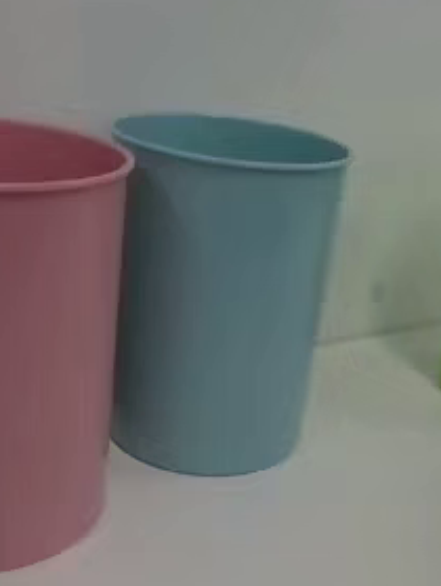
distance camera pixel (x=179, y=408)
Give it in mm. 551 mm
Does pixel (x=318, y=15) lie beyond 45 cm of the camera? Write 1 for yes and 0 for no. 1
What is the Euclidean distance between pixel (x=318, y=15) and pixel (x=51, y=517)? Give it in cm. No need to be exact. 43 cm
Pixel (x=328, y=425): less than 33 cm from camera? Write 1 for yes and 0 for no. 0
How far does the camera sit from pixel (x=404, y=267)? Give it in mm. 809 mm
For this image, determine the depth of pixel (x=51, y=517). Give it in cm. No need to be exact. 47 cm
